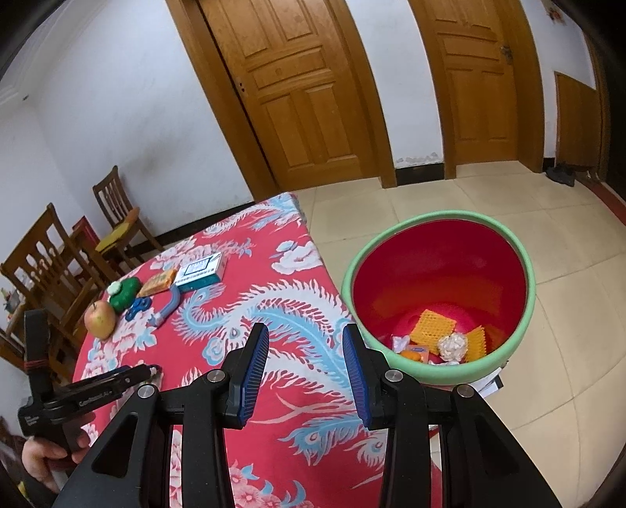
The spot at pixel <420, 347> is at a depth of 40.0 cm.
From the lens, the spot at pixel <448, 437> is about 5.4 cm away.
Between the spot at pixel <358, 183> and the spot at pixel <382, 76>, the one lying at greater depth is the spot at pixel <358, 183>.
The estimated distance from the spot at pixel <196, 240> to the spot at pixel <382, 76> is 130.0 cm.
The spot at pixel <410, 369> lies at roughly 19.0 cm from the camera.
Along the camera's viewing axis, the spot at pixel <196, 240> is 47.8 cm out.
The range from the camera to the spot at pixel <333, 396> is 17.1 cm.
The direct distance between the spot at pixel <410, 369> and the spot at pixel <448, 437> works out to 14.8 cm.
